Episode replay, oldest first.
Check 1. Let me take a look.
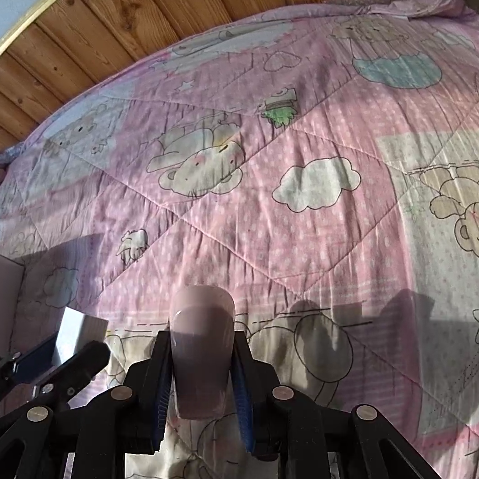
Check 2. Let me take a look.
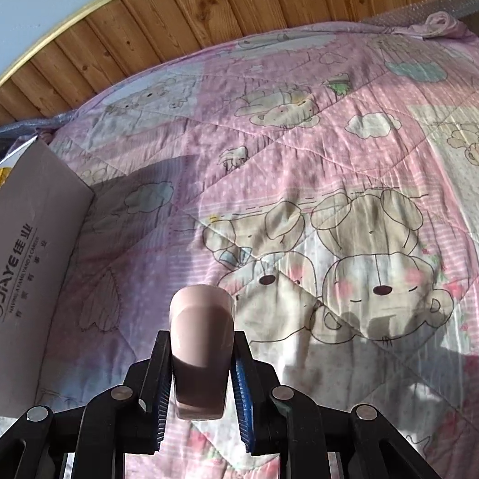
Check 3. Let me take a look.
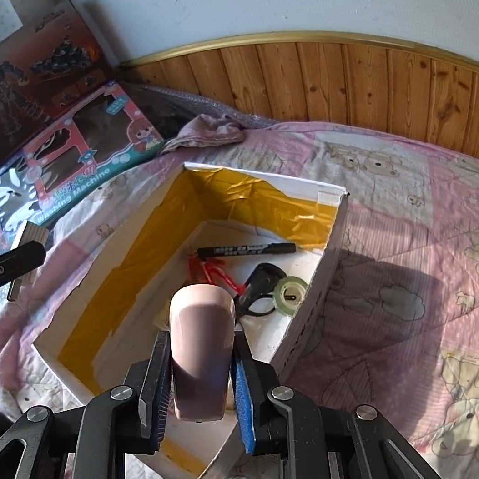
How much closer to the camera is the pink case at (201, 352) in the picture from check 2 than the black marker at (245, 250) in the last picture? 279 mm.
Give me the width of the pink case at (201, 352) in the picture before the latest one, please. 23 mm.
